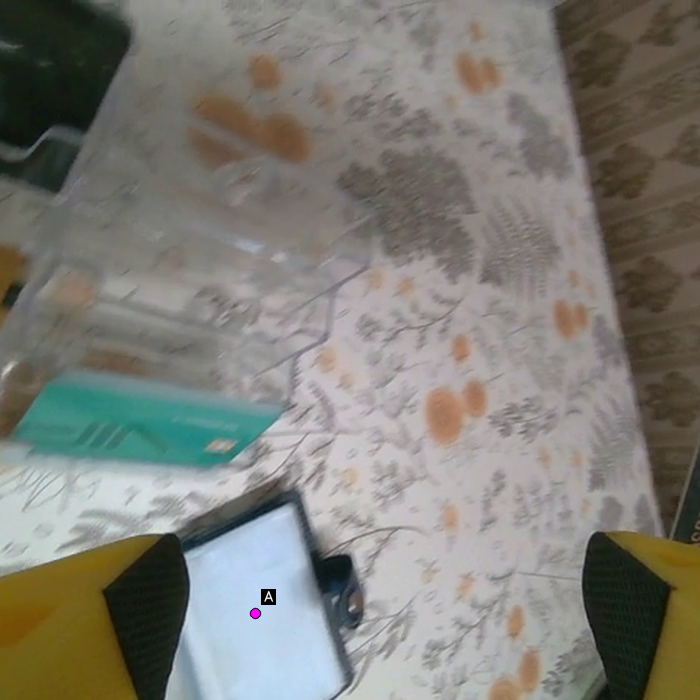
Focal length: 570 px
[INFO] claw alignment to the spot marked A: 5.7 cm left, 14.2 cm down.
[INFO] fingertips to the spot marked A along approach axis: 10.5 cm.
